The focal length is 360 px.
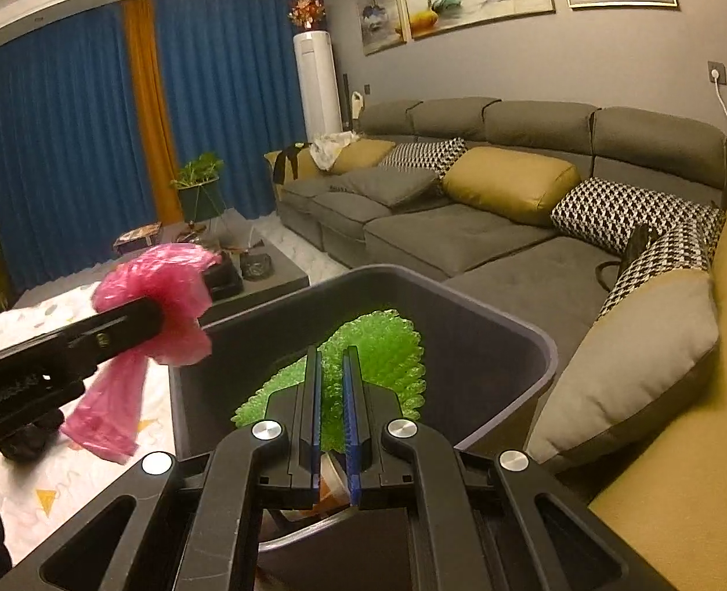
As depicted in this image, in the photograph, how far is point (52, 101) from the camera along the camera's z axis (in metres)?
1.876

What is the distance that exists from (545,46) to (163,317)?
2.021 meters

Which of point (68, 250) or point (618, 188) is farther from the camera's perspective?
point (68, 250)

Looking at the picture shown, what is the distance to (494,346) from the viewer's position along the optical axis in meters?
0.250

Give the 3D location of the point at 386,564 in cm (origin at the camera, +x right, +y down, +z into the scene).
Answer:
(1.8, 16.3, 17.3)

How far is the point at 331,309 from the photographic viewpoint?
0.354 meters

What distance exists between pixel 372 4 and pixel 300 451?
10.604 ft

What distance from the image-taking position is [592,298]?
808mm

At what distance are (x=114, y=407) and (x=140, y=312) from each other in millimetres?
51

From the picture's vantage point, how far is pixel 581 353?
1.520ft

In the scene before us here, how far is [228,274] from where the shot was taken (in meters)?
1.026

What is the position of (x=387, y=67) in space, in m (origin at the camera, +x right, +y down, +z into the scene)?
(0.229, -1.816, 2.468)

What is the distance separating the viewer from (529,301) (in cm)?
85.2

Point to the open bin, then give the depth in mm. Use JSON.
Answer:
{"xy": [507, 324], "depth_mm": 234}

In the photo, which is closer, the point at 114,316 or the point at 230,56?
the point at 114,316

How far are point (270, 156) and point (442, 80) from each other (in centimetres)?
147.3

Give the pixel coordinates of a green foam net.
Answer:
(380, 353)

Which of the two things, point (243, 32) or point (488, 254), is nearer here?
point (488, 254)

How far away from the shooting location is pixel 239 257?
1.226m
